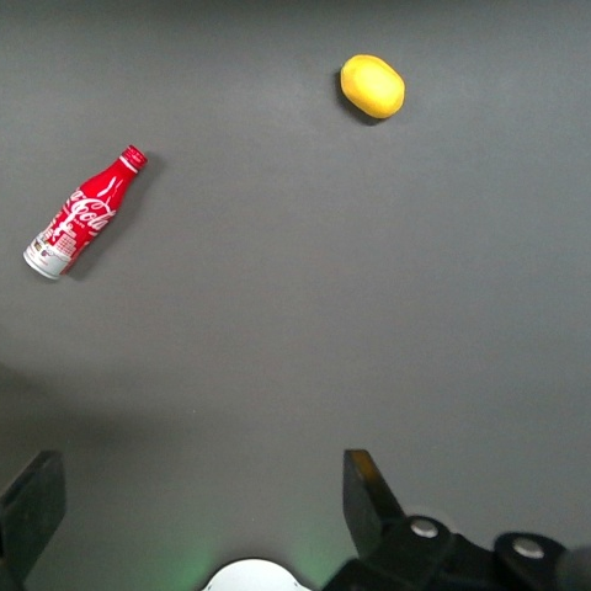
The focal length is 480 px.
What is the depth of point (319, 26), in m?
0.57
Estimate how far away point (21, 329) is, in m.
0.63
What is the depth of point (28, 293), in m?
0.62
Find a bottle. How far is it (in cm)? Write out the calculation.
Position in the image: (90, 208)
Endpoints: (37, 270), (139, 150)
Apparent size = √((139 − 37)² + (270 − 150)²) = 157 px
Physical size ≈ 19.0 cm
Distance from the camera = focal length × physical size / apparent size = 480 × 19.0 / 157 = 58.1 cm
